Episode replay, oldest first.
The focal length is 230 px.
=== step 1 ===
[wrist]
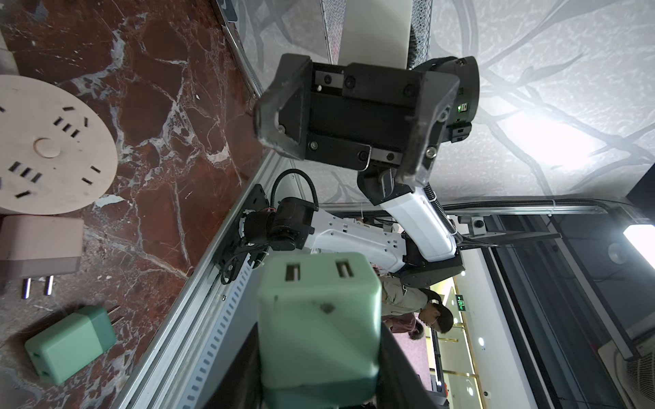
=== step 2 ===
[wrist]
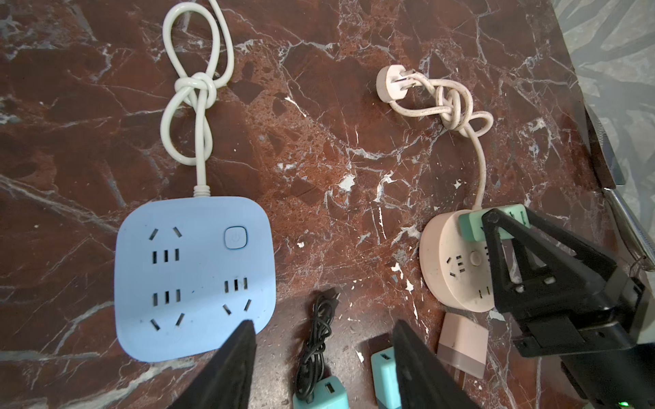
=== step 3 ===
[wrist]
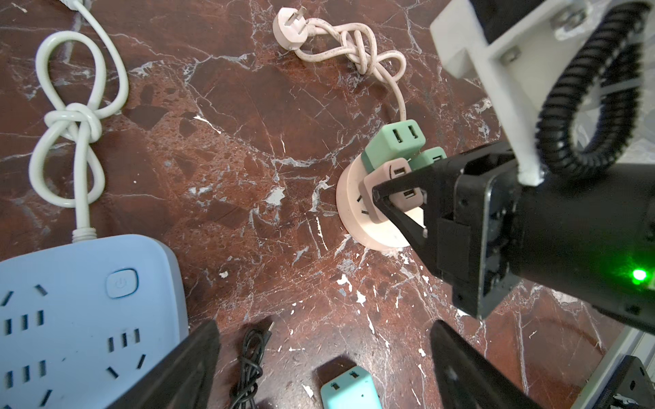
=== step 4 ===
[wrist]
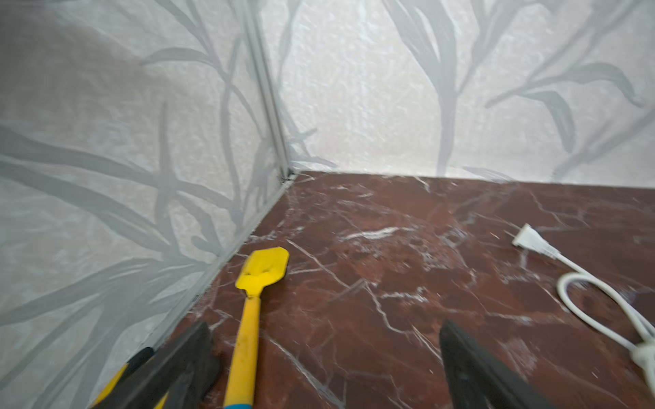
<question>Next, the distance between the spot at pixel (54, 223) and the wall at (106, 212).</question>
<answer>4.6 cm.</answer>
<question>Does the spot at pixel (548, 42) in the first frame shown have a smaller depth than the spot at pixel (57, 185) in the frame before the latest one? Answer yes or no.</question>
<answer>No.</answer>
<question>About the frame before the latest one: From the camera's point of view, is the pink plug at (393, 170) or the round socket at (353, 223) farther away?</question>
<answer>The round socket.</answer>
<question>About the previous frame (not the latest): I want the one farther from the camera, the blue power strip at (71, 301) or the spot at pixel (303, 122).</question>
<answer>The spot at pixel (303, 122).</answer>
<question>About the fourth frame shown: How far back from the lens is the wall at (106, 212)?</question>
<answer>29.2 cm.</answer>
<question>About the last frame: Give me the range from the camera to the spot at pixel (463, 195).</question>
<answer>42.8 cm.</answer>
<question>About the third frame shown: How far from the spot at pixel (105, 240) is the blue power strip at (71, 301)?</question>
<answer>3.5 cm.</answer>
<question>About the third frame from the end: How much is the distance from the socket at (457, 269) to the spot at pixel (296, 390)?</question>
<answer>18.0 cm.</answer>
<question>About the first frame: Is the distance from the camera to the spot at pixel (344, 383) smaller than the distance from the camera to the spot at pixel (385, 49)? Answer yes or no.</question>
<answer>Yes.</answer>
